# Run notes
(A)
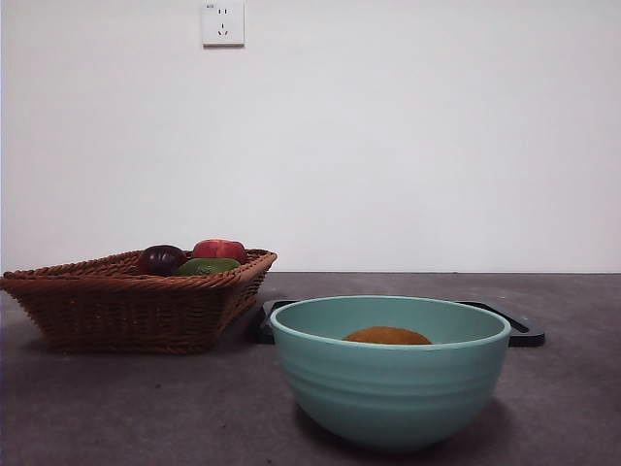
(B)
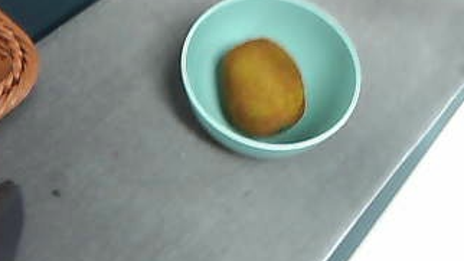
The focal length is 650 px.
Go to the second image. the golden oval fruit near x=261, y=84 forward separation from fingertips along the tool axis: 29.8 centimetres
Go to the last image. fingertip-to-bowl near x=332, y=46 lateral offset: right by 4.5 centimetres
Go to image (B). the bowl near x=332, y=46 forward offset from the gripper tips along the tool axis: 33.0 centimetres
